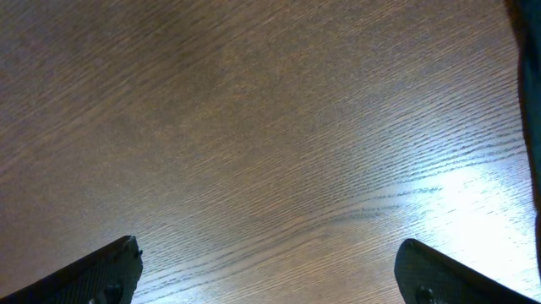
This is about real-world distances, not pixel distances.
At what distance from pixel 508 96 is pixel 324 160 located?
135 mm

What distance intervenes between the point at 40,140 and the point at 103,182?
0.202 feet

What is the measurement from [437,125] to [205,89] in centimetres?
17.3

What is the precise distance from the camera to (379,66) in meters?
0.19

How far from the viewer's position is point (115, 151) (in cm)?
22.6

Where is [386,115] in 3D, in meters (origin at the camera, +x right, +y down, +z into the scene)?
(0.087, -0.026, 0.200)

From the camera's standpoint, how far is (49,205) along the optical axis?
247mm

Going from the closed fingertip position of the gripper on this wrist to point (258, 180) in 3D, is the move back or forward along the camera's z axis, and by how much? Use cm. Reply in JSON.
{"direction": "forward", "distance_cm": 12.8}

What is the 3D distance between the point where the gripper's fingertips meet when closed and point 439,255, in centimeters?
5.2

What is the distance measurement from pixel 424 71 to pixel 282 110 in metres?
0.10

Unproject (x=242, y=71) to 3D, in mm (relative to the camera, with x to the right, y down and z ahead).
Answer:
(-19, -58, 199)

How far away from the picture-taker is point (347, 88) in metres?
0.20

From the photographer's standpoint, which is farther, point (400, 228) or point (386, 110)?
point (400, 228)

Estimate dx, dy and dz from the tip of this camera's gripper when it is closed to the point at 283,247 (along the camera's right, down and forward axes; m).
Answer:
(0.014, 0.049, 0.144)

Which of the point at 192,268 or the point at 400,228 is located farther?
the point at 192,268

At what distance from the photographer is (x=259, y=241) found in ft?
0.78

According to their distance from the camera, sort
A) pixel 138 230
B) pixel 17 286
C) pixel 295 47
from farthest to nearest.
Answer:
pixel 17 286
pixel 138 230
pixel 295 47

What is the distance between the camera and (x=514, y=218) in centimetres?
21.5

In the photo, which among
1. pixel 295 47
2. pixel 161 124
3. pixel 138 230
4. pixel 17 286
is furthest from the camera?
pixel 17 286

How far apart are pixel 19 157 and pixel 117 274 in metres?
0.23

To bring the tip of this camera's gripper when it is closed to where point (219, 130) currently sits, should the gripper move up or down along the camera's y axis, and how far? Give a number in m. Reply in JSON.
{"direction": "up", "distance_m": 0.051}

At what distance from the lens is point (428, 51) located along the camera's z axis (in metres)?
0.19

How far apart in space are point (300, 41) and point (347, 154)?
0.295ft

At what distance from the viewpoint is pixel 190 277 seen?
0.26m

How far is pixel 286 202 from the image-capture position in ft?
0.74

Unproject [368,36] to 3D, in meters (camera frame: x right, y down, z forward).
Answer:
(0.069, -0.078, 0.186)
